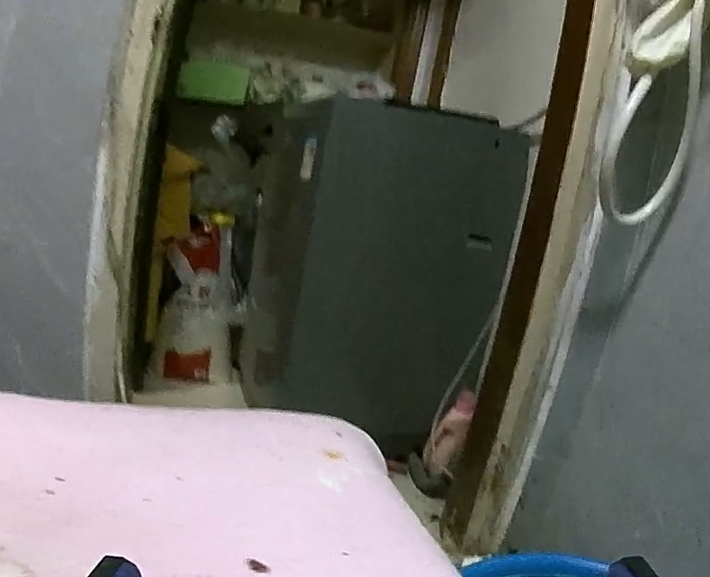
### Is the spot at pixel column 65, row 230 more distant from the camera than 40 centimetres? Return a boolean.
True

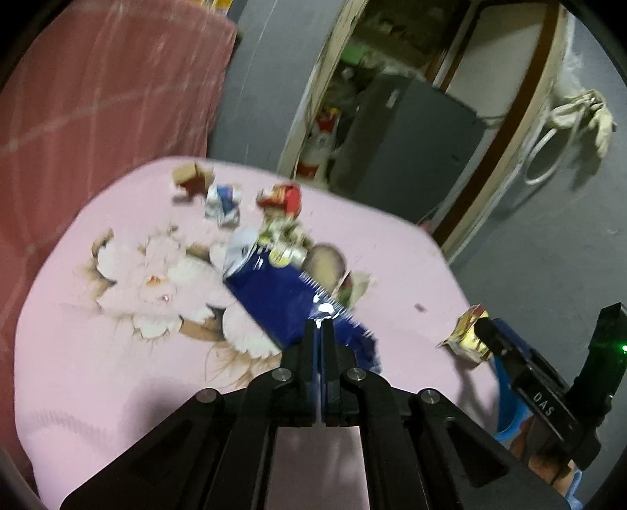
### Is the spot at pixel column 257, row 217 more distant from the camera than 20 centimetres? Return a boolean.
True

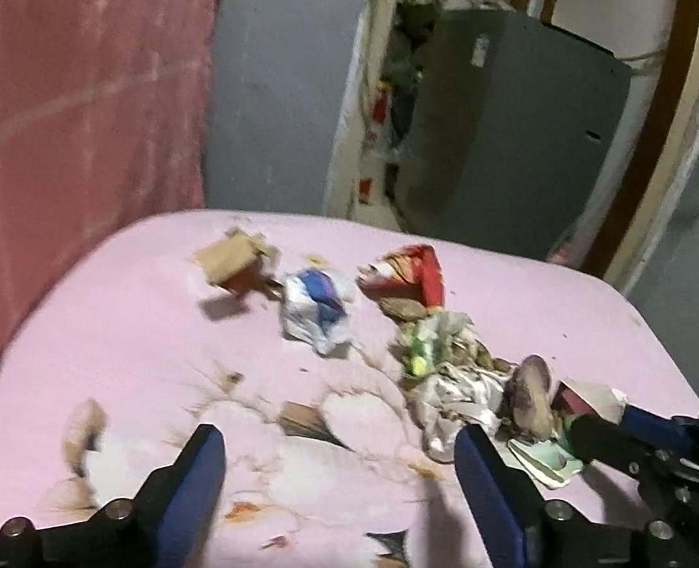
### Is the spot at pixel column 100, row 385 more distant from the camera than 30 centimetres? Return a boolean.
False

